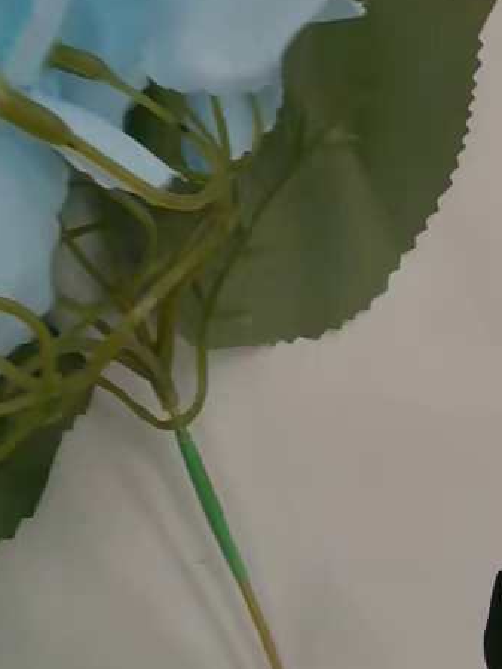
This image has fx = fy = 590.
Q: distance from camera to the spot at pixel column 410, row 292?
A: Maybe 17.6 centimetres.
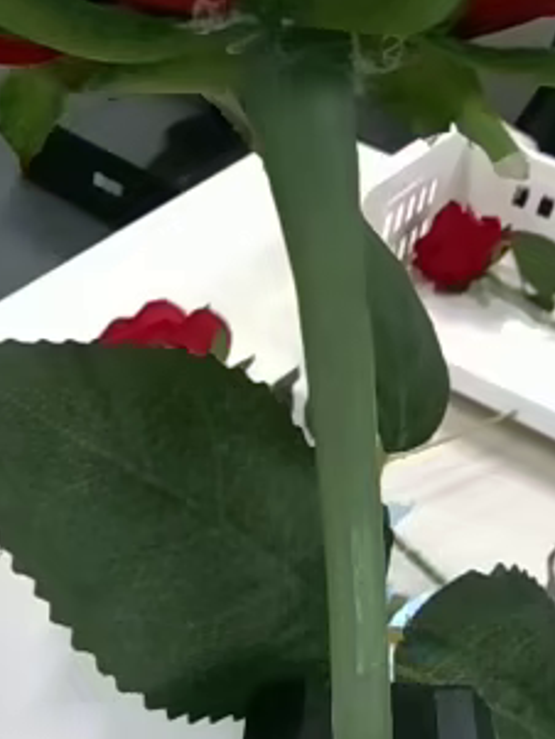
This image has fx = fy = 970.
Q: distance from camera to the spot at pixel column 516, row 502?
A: Maybe 62.9 centimetres.
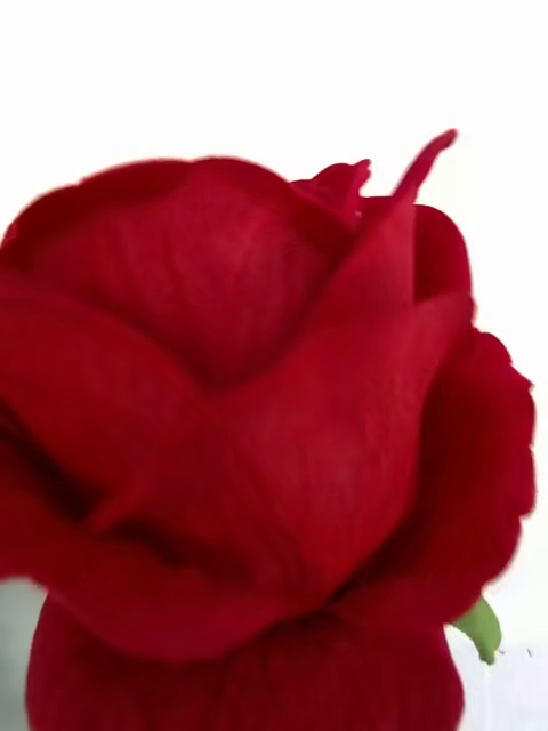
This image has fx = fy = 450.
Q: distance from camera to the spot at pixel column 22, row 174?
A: Maybe 9.9 centimetres.
